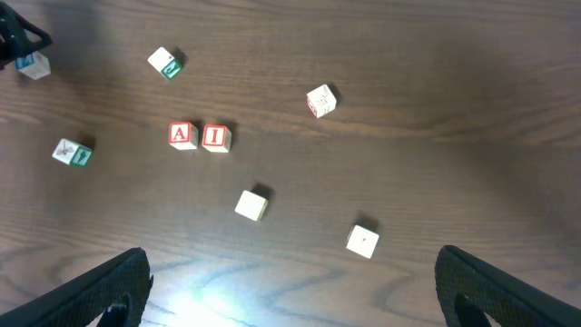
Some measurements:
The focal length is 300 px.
<question>For this photo, is the surface at 387,304 or the surface at 71,189 closer to the camera?</question>
<answer>the surface at 387,304</answer>
<question>How far does the surface at 268,113 sit from the surface at 71,189?</question>
<answer>approximately 0.313 m</answer>
<question>need distance the surface at 389,131 to the surface at 189,109</question>
<answer>approximately 0.297 m</answer>
